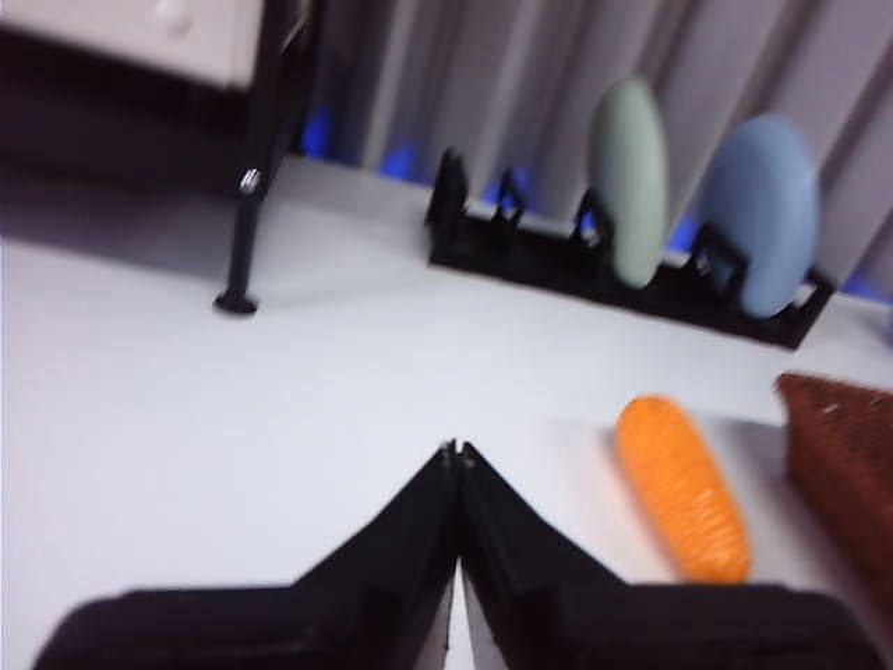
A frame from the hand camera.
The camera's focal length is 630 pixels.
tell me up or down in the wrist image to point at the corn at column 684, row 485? Down in the wrist-cam view.
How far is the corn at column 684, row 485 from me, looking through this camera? I'd say 0.347m.
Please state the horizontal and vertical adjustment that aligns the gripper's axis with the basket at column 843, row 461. Shift 0.233m right and 0.133m down.
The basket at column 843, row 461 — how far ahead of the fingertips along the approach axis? The basket at column 843, row 461 is 0.218m ahead.
